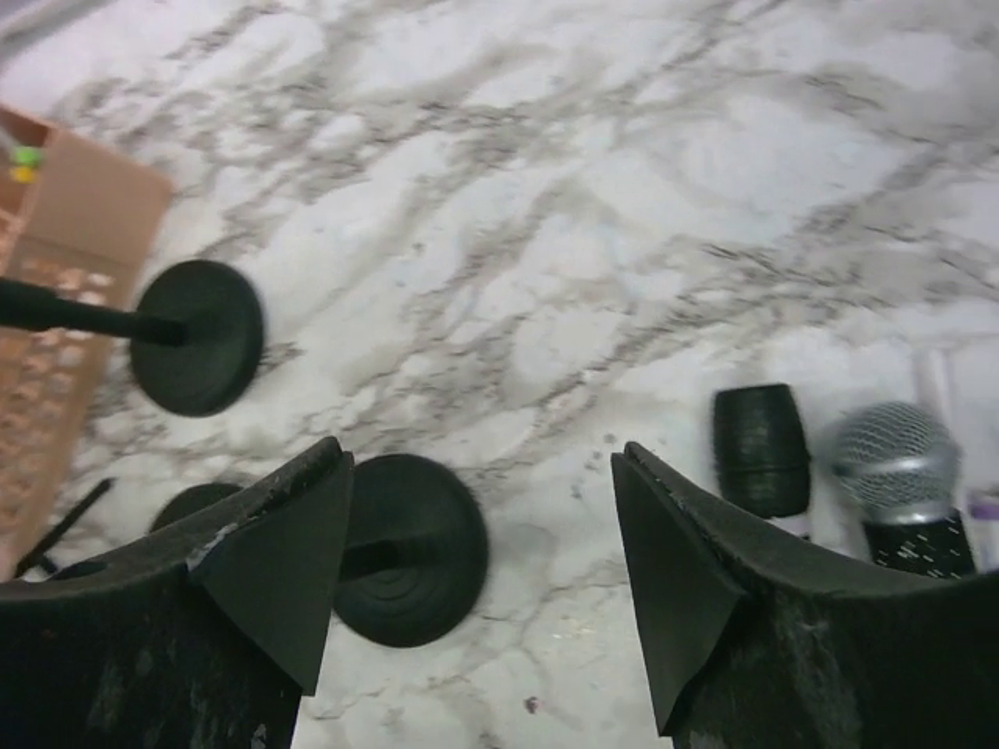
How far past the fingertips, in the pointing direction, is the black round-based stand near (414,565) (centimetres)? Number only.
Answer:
6.4
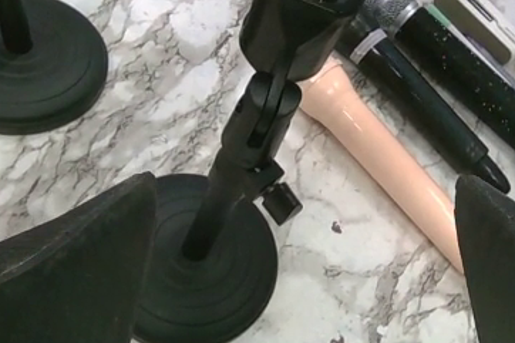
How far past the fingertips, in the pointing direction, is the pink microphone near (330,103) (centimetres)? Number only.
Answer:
19.8
